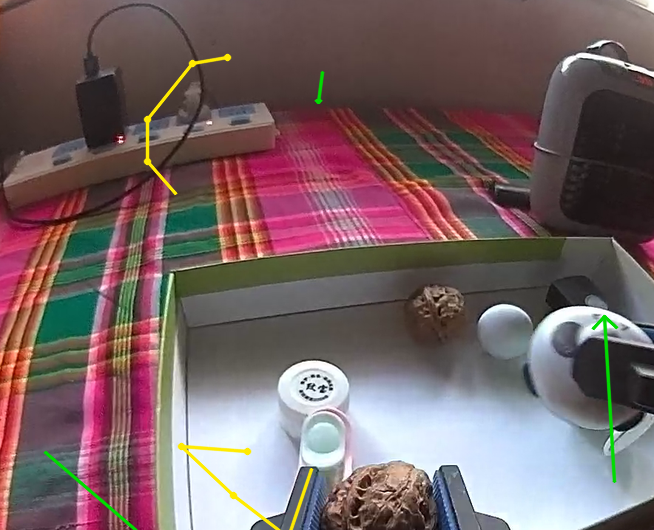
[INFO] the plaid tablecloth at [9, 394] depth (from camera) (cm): 18.3
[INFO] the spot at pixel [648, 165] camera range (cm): 25.2
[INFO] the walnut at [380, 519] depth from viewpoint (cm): 8.7
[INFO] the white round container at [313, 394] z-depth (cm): 16.0
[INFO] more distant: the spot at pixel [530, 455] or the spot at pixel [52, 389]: spot at pixel [52, 389]
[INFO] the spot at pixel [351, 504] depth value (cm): 9.2
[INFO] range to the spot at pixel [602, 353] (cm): 11.1
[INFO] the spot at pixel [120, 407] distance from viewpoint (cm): 18.0
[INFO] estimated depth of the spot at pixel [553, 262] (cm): 23.1
